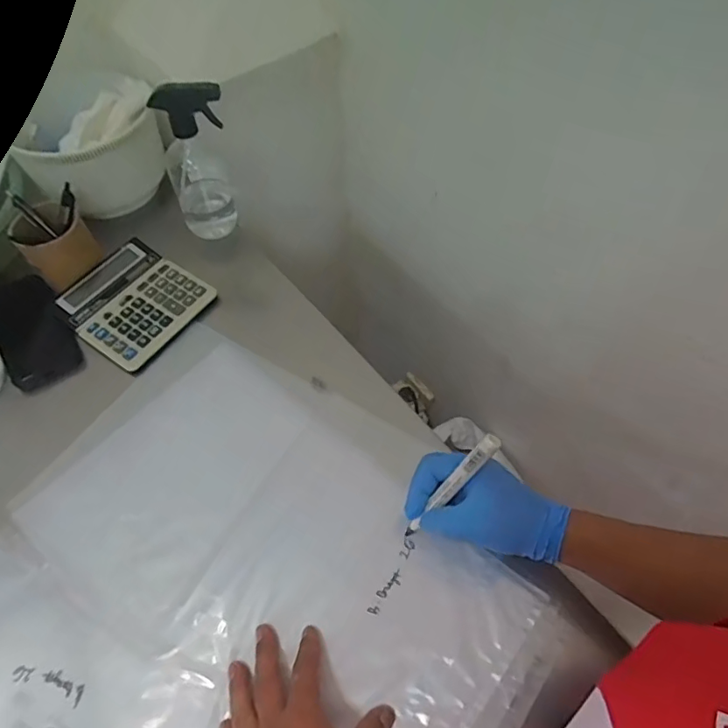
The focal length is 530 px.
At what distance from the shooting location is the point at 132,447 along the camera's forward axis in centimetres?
57.7

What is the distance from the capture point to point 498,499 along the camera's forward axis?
455 millimetres

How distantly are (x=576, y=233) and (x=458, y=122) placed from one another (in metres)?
0.185

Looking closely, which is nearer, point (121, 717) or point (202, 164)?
point (121, 717)

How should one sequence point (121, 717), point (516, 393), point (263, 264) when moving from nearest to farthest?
point (121, 717)
point (263, 264)
point (516, 393)

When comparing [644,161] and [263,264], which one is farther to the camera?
[263,264]

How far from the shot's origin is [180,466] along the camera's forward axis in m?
0.563

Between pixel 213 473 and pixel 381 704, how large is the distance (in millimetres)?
269

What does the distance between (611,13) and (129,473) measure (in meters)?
0.570

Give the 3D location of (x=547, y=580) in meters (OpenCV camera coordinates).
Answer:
(0.172, 0.204, 0.494)

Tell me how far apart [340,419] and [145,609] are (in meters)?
0.259

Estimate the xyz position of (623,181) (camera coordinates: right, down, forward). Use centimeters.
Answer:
(25.2, -17.7, 50.9)

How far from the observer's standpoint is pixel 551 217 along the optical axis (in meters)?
0.613

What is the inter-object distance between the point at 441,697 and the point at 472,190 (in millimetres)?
553

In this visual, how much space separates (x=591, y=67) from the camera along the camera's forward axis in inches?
14.86

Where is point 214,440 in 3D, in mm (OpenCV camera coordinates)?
(-162, 83, 570)

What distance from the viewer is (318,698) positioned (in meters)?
0.397

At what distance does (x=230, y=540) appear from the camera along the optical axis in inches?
20.46

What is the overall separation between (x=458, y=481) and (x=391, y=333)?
649mm

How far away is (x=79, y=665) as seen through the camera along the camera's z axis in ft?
1.491

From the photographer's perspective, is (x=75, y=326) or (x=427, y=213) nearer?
(x=75, y=326)

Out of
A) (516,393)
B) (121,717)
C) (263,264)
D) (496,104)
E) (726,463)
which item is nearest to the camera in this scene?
(121,717)

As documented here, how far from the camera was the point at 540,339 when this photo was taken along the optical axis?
30.05 inches
